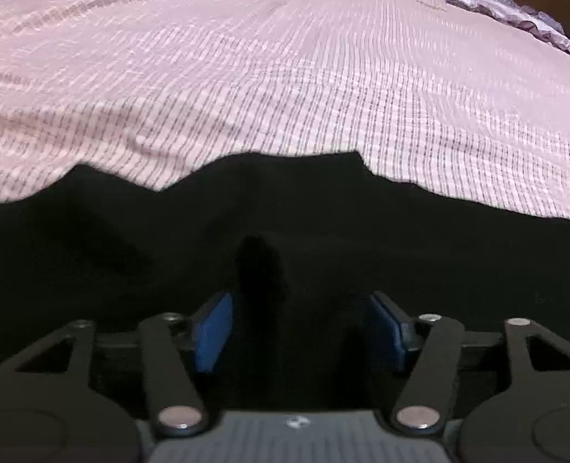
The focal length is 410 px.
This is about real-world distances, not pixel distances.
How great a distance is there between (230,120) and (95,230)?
0.473 feet

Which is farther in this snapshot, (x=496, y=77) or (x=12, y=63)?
(x=496, y=77)

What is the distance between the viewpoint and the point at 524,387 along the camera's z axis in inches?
2.47

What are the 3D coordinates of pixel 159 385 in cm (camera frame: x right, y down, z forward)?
(-2.4, 3.0, 7.2)

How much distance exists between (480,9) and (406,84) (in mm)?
1088

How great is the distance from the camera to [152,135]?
26.8 centimetres

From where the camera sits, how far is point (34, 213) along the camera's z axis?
19.9 cm

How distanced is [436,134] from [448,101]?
98 millimetres

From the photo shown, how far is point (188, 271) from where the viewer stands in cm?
18.6

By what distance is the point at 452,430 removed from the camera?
0.195ft

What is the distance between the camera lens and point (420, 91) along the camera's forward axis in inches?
16.32

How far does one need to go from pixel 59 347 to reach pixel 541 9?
7.204 ft

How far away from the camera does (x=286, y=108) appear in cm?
32.0

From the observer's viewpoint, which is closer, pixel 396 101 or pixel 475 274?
pixel 475 274

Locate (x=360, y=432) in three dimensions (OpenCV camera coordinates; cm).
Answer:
(1.2, 3.3, 5.9)

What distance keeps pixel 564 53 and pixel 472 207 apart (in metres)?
1.31

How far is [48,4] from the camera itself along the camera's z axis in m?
0.47

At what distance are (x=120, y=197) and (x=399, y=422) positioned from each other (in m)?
0.18

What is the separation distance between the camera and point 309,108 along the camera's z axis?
32.9 centimetres

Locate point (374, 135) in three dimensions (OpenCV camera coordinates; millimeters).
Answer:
(75, -79, 327)

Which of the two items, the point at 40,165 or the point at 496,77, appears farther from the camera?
the point at 496,77

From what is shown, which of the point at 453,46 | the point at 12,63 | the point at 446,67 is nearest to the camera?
the point at 12,63

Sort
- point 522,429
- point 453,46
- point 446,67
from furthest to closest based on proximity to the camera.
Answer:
point 453,46
point 446,67
point 522,429
